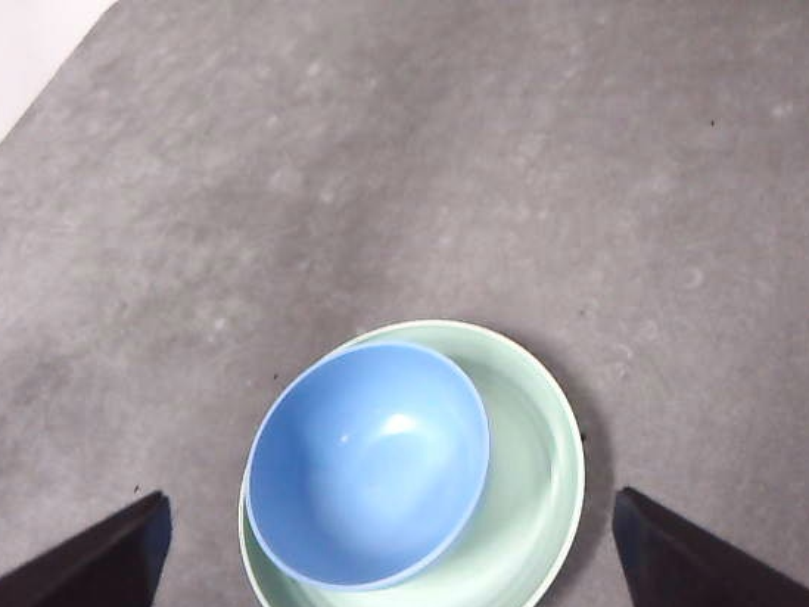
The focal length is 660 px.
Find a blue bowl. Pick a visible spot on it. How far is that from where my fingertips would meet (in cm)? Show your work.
Where the fingertips would meet: at (397, 511), depth ~ 12.3 cm
Blue bowl: at (369, 464), depth ~ 39.9 cm
Ahead = object depth - fingertip depth = 39.9 - 12.3 = 27.6 cm
Right of the fingertips ~ -1.5 cm
Down from the fingertips ~ 3.9 cm
Straight-line distance = sqrt(ahead**2 + right**2 + down**2) = sqrt(27.6**2 + (-1.5)**2 + 3.9**2) = 27.9 cm
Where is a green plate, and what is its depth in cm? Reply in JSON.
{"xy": [528, 545], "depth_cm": 34.3}
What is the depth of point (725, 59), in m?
0.465
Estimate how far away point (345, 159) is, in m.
0.559
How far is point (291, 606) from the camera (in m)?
0.359
